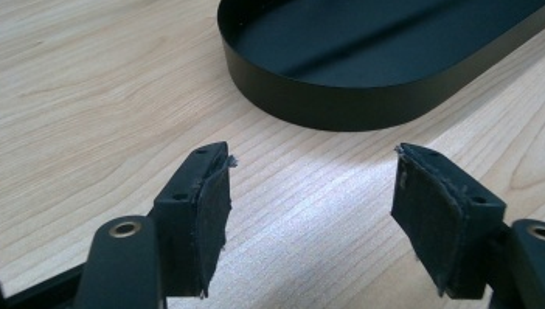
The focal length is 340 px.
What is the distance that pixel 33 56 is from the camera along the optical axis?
240 mm

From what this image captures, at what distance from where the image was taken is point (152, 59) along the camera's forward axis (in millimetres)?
228

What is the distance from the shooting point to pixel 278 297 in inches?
5.05

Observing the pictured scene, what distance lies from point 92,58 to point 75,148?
3.26 inches

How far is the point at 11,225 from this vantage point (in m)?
0.157

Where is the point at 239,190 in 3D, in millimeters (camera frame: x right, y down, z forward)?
(-15, 17, 159)

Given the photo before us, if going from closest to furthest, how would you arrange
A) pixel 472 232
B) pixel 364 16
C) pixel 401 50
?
pixel 472 232 → pixel 401 50 → pixel 364 16

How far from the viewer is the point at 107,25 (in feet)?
0.850

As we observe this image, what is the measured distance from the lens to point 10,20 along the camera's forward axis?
0.274 m

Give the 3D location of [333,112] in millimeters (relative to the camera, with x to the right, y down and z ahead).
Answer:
(30, -21, 165)

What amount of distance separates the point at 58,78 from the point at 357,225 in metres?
0.210

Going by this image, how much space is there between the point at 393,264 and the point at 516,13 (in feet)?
0.692

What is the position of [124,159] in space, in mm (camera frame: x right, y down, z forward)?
(-76, 2, 176)

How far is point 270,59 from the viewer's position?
214 mm

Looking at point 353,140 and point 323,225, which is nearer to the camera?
point 323,225

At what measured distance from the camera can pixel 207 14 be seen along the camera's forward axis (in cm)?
25.9

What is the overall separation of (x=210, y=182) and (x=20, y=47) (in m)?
0.254

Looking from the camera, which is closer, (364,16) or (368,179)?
(368,179)

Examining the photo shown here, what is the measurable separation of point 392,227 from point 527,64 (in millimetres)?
145

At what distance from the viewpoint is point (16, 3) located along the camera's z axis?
0.958 feet

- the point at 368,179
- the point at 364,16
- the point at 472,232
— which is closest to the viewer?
the point at 472,232

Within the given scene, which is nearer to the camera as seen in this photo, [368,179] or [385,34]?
[368,179]

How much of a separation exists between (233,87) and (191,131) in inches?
1.56
